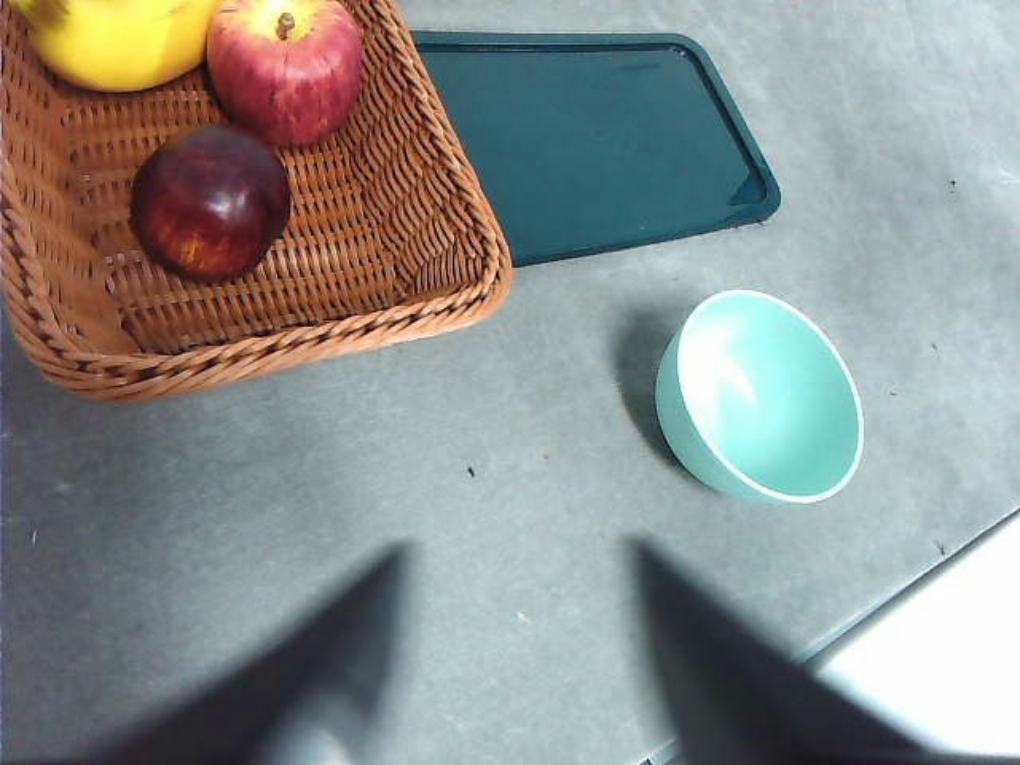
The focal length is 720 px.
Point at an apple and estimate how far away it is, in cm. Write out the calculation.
Location: (289, 67)
Edges: (207, 73), (362, 73)
Size in pixels = 362 - 207 = 155 px
Actual size ≈ 7.0 cm
Distance = focal length · actual size / size in pixels = 720 · 7.0 / 155 = 32.5 cm
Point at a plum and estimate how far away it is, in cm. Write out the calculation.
Location: (209, 201)
Edges: (154, 259), (267, 147)
Size in pixels = √((267 - 154)² + (259 - 147)²) = 159 px
Actual size ≈ 6.7 cm
Distance = focal length · actual size / size in pixels = 720 · 6.7 / 159 = 30.3 cm
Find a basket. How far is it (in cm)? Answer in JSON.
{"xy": [321, 287], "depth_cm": 35.8}
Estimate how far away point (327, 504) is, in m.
0.326
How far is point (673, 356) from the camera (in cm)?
38.7
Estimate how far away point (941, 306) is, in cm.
57.3
